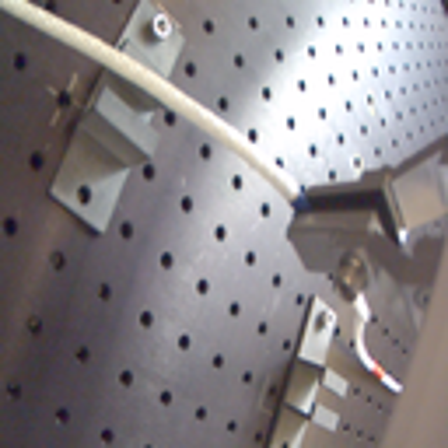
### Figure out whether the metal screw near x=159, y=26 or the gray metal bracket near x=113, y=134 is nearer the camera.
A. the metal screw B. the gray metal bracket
B

